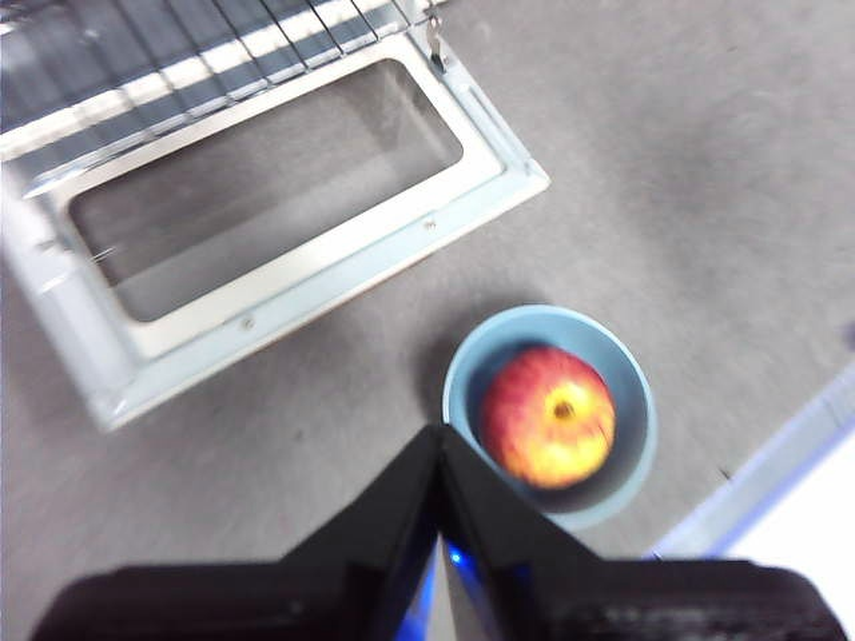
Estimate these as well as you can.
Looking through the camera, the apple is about 328 millimetres away.
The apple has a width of 72 millimetres.
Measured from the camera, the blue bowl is 327 millimetres away.
